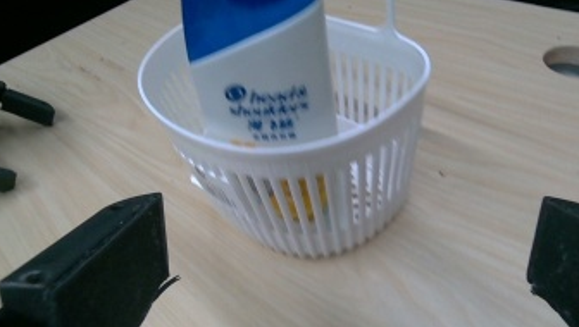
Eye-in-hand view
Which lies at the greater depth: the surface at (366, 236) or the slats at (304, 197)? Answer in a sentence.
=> Of the pair the surface at (366, 236) and the slats at (304, 197), the one farther out is the surface at (366, 236).
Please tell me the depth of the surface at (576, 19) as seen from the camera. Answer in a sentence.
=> Looking through the camera, the surface at (576, 19) is about 350 mm away.
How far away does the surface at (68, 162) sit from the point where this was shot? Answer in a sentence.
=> In this image, the depth of the surface at (68, 162) is roughly 337 mm.
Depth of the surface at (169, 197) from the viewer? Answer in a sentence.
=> The depth of the surface at (169, 197) is 287 mm.
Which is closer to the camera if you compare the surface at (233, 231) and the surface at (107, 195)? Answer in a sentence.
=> Out of the surface at (233, 231) and the surface at (107, 195), closest to the camera is the surface at (233, 231).
